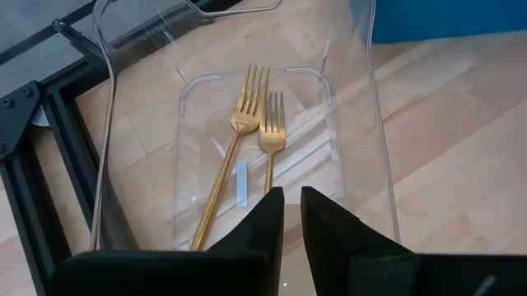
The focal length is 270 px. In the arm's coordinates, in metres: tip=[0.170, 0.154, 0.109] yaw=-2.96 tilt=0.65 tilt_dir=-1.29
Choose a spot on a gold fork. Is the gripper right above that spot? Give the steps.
Gold fork: pixel (272, 139)
Spot straight below the gripper: (290, 215)
Offset right in the image ~ -0.014 m
Offset up in the image ~ 0.066 m
Image right, in the arm's axes = (cos(yaw), sin(yaw)) = (cos(-2.96), sin(-2.96)) = (-0.984, -0.181)
Image up, in the arm's axes = (-sin(yaw), cos(yaw)) = (0.181, -0.984)
Move = offset right * image right + offset up * image up = -0.014 * (-0.984, -0.181) + 0.066 * (0.181, -0.984) = (0.026, -0.062) m
New position = tip + move = (0.170, 0.154) + (0.026, -0.062) = (0.196, 0.092) m
Distance to move = sqrt(0.026**2 + (-0.062)**2) = 0.067 m
Lined up (within 0.02 m)? 0.067 >= 0.02, so no
